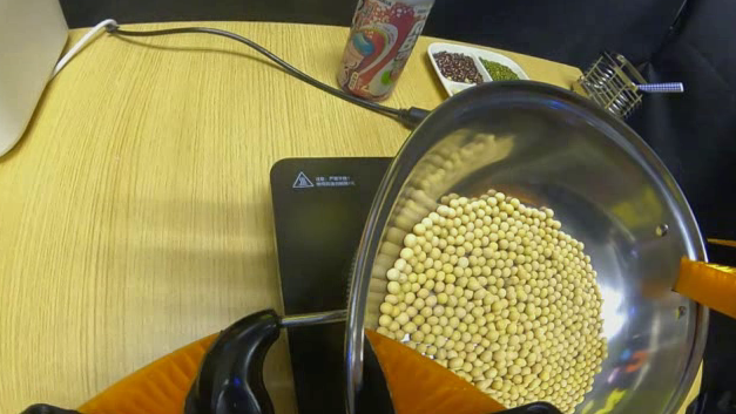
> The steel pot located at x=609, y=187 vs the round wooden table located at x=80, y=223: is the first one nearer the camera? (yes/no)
No
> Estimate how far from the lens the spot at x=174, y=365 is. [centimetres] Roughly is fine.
10 cm
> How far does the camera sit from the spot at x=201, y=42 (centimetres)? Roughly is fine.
28 cm
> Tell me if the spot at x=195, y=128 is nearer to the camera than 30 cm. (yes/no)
Yes
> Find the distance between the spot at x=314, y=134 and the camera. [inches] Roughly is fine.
10 in
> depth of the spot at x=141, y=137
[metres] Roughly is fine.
0.21 m
